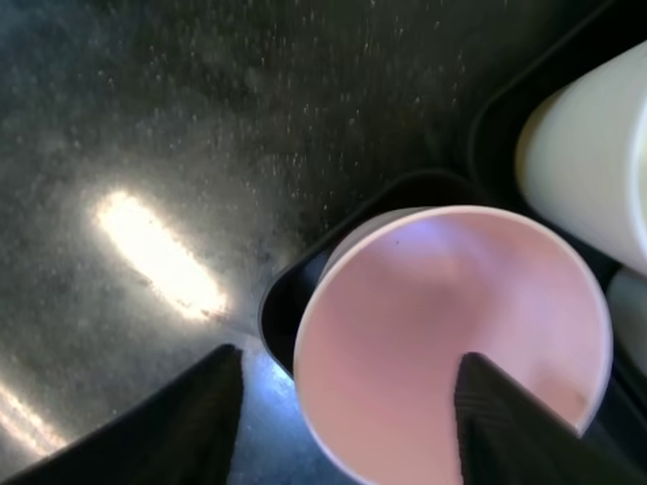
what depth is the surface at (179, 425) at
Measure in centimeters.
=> About 7.4 cm from the camera.
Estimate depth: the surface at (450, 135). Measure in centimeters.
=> The surface at (450, 135) sits about 17.8 cm away.
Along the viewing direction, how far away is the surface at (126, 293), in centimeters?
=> It's 18.3 cm away.
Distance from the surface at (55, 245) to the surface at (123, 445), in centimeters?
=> Just about 14.3 cm.
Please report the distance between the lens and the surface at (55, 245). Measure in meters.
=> 0.180 m from the camera.
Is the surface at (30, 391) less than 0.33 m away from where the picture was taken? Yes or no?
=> yes
